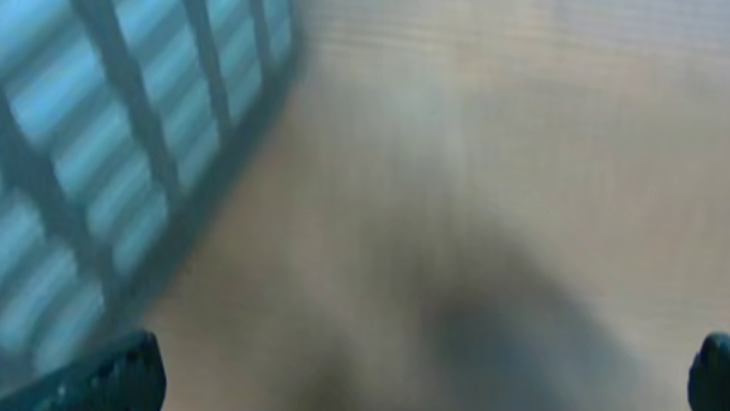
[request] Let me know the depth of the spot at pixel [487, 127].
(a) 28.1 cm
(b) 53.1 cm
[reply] a
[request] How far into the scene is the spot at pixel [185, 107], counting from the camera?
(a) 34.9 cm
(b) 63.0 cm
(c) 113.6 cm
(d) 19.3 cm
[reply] d
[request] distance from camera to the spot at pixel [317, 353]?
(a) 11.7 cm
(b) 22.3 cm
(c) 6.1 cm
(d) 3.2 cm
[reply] b
